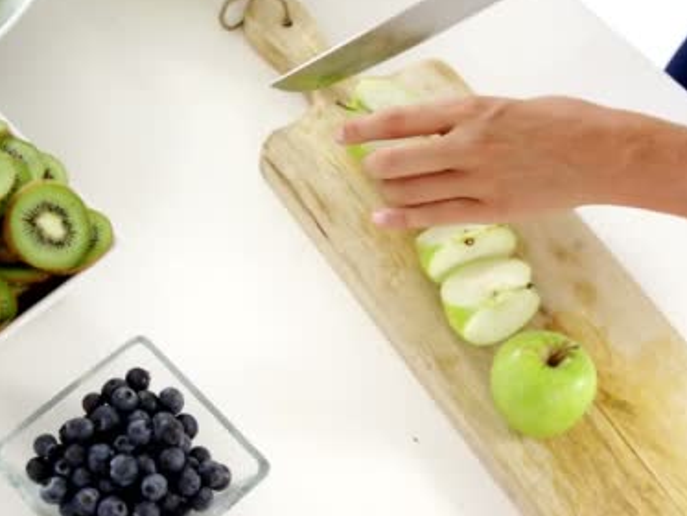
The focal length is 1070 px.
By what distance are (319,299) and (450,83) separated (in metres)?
0.27

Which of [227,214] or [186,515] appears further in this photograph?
[227,214]

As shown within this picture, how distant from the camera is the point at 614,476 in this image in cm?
91

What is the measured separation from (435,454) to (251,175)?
32 cm

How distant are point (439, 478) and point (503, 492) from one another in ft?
0.19

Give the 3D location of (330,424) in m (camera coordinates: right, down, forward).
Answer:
(-0.01, 0.15, 0.94)

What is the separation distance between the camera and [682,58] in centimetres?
124

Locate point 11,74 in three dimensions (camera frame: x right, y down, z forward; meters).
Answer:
(-0.32, -0.18, 1.06)

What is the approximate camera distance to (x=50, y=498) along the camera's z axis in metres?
0.80

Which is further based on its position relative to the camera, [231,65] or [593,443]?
[231,65]

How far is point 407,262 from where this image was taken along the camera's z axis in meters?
1.00

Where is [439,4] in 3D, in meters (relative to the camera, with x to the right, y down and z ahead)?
(0.09, -0.23, 0.96)

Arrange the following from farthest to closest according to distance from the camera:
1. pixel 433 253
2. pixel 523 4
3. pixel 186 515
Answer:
pixel 523 4 > pixel 433 253 > pixel 186 515

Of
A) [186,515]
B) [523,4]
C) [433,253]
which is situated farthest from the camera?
[523,4]

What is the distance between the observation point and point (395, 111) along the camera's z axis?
949 millimetres

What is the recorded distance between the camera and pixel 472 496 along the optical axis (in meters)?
0.93

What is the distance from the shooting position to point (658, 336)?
0.97m

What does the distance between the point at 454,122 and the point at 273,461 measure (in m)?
0.34

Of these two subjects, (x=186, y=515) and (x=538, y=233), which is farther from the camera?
(x=538, y=233)

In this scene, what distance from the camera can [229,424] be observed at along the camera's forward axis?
2.78ft

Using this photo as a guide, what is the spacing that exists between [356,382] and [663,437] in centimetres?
28

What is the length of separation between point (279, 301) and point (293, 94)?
234mm

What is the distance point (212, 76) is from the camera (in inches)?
42.9
